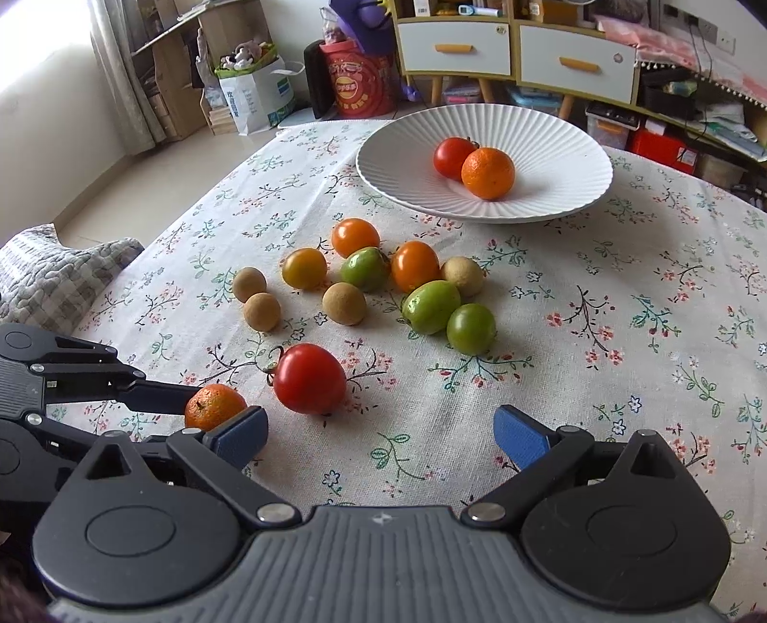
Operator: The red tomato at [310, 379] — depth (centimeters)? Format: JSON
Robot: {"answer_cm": 16.8}
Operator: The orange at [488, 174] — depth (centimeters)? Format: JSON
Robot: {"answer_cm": 23.7}
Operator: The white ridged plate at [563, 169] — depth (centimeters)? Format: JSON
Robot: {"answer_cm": 24.7}
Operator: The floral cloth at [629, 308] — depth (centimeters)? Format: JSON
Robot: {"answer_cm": 18.7}
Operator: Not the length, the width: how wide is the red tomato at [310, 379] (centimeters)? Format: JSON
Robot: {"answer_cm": 3.7}
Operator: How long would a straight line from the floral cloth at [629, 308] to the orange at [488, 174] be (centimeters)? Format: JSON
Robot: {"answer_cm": 13.7}
